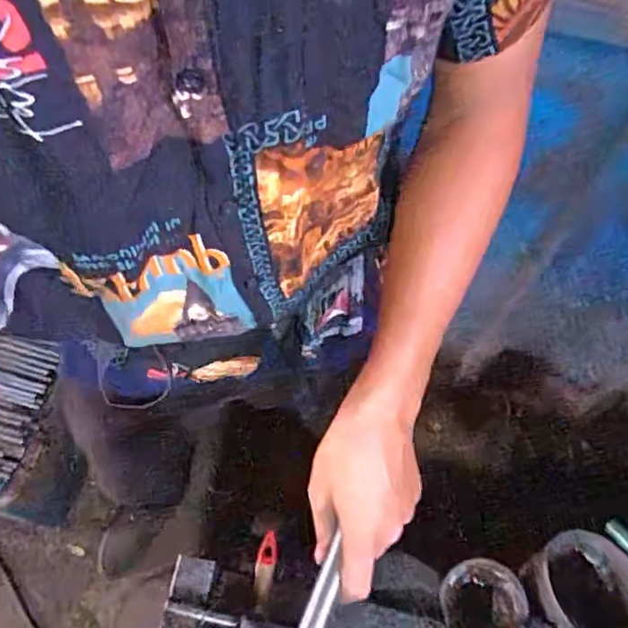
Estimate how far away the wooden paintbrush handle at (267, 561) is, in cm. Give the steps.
Opposite edges: (271, 530), (258, 601)
Real span ≈ 8.1 cm
Span in pixels = sqrt((271 - 258)^2 + (601 - 530)^2) = 72 px
Focal length ≈ 590 px
Distance = focal length * real span / span in pixels = 590 * 8.1 / 72 = 66.4 cm
